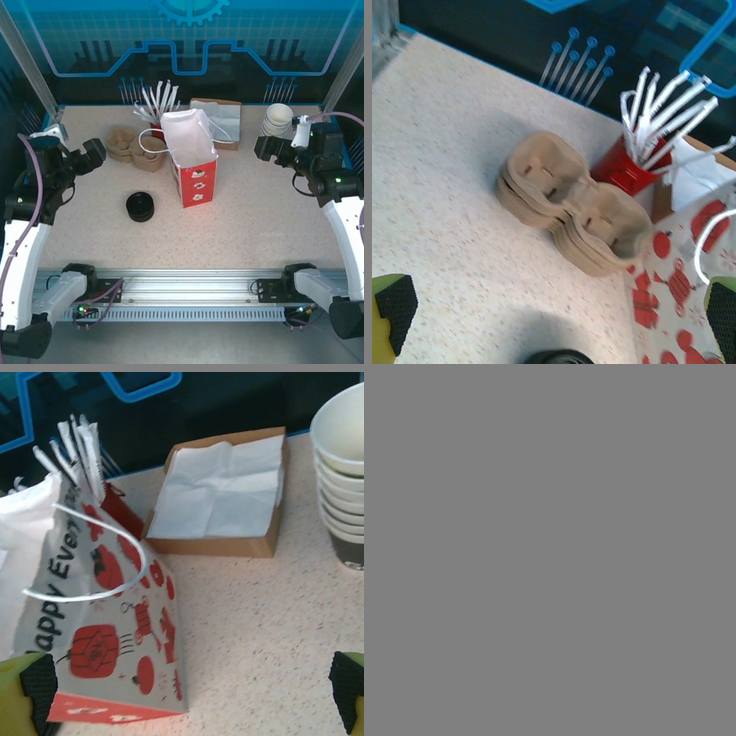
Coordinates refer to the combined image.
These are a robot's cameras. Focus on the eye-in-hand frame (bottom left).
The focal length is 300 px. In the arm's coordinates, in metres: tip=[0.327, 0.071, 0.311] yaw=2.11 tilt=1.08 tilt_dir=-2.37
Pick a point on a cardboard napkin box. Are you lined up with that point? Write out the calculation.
Cardboard napkin box: pixel (220, 497)
Spot straight below the gripper: (302, 722)
Offset right in the image ≈ -0.055 m
Offset up in the image ≈ 0.314 m
Image right, in the arm's axes = (cos(yaw), sin(yaw)) = (cos(2.11), sin(2.11)) = (-0.513, 0.858)
Image up, in the arm's axes = (-sin(yaw), cos(yaw)) = (-0.858, -0.513)
Move = offset right × image right + offset up × image up = -0.055 × (-0.513, 0.858) + 0.314 × (-0.858, -0.513) = (-0.241, -0.208) m
Target = tip + move = (0.327, 0.071) + (-0.241, -0.208) = (0.086, -0.137) m
Length of the move = √((-0.241)² + (-0.208)²) = 0.318 m
Lined up (within 0.02 m)? 0.318 ≥ 0.02, so no
